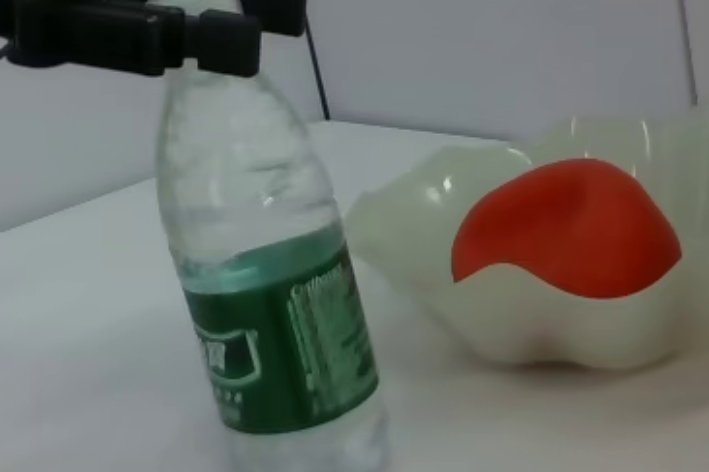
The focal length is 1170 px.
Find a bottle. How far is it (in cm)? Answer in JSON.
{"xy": [248, 204], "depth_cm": 37.6}
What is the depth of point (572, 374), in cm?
45.4
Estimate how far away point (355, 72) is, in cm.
95.5
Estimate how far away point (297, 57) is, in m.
1.00
